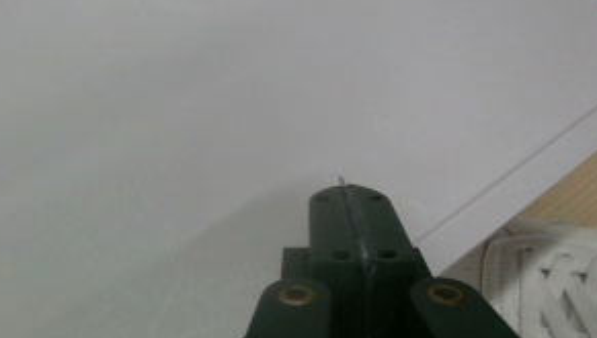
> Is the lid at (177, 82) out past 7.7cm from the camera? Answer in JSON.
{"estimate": true}
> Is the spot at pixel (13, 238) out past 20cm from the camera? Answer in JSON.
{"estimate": false}
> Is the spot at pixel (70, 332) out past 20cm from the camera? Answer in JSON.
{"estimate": false}
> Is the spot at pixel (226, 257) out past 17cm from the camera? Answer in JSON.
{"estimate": false}
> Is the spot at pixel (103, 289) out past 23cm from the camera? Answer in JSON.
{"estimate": false}
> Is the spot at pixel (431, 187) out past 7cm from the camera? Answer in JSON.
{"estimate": true}
